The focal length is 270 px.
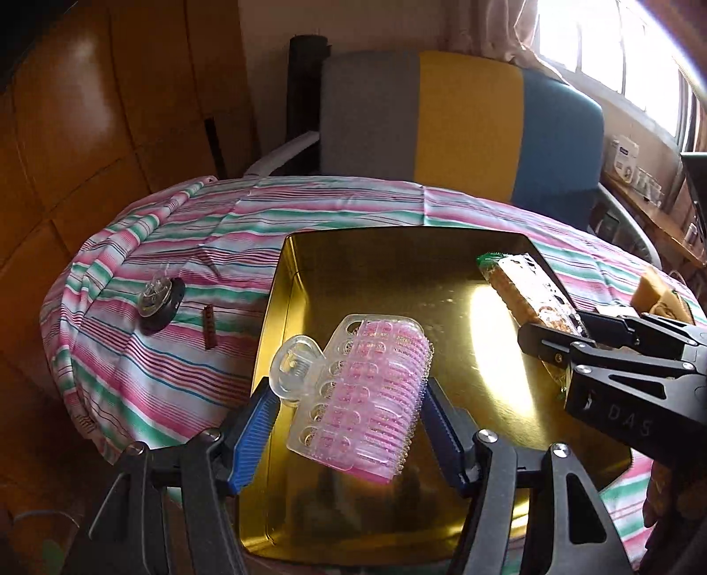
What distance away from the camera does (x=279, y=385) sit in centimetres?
11.2

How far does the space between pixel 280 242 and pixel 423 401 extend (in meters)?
0.301

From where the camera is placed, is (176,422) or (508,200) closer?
(176,422)

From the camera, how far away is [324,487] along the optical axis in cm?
16.0

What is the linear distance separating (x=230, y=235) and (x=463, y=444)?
0.399 metres

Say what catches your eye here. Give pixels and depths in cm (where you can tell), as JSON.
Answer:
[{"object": "clear cap", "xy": [159, 301]}, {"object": "clear clip", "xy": [363, 394]}, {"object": "chair", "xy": [442, 124], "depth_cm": 73.0}, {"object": "striped tablecloth", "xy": [186, 310], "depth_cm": 28.5}, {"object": "gold tray", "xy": [398, 266], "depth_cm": 29.2}, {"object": "packet", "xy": [522, 292], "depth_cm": 13.6}]

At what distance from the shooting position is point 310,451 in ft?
0.294

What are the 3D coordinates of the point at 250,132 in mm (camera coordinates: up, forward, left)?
(925, 1143, 509)

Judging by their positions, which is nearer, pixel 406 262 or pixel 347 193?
pixel 406 262

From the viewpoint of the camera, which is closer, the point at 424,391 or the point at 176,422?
the point at 424,391

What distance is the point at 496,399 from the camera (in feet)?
0.627

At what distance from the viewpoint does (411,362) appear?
4.12 inches

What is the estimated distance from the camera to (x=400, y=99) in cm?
72.5

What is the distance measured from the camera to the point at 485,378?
20.4 centimetres

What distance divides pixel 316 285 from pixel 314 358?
176 mm

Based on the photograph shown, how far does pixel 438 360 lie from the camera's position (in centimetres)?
22.0

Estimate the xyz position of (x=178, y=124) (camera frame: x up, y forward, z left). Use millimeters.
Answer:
(717, 721, 657)

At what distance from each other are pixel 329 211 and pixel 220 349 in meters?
0.261
